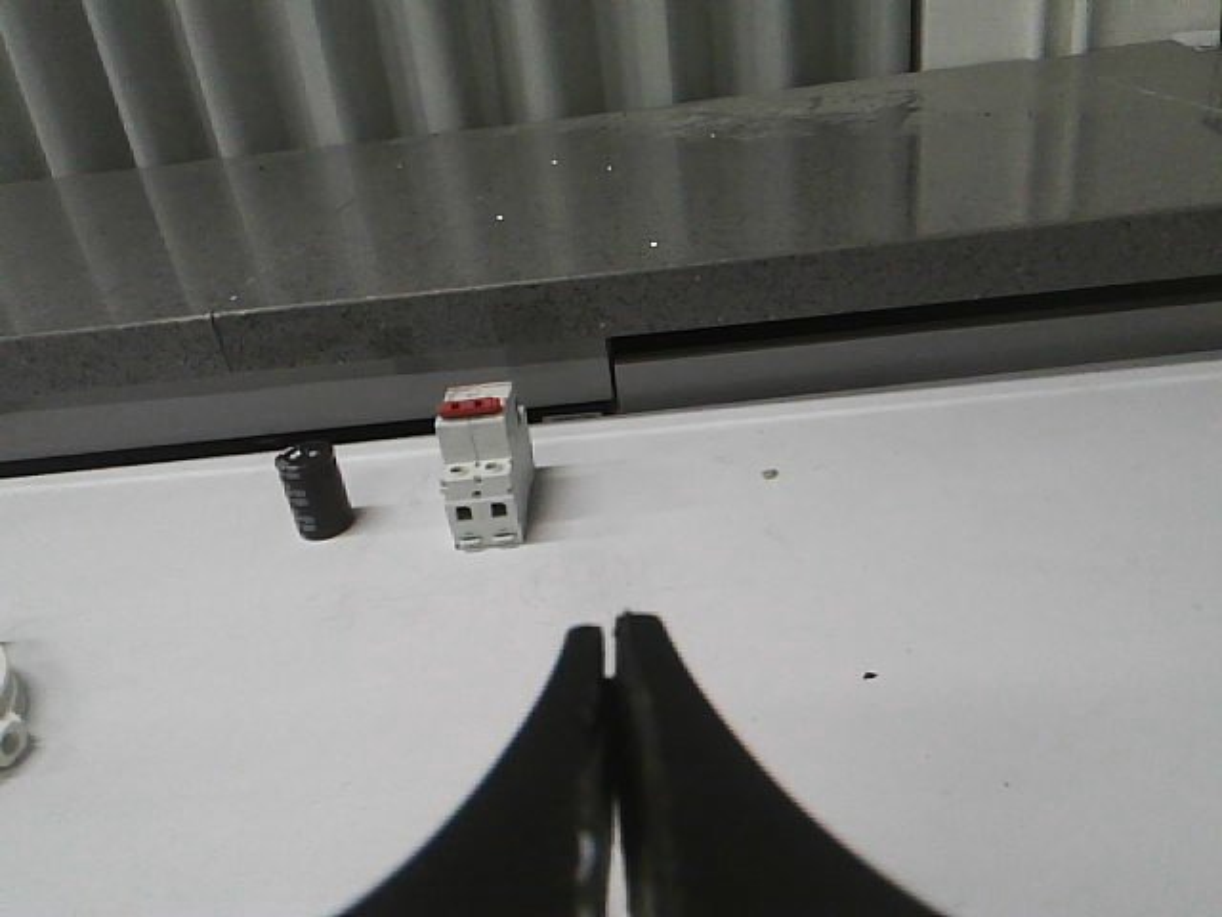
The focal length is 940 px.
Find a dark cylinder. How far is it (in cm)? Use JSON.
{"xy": [308, 467], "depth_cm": 48.6}
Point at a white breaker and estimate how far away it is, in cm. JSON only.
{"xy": [482, 419], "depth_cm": 46.1}
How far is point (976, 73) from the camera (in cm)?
99.4
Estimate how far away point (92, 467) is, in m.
0.623
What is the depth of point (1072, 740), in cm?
32.5
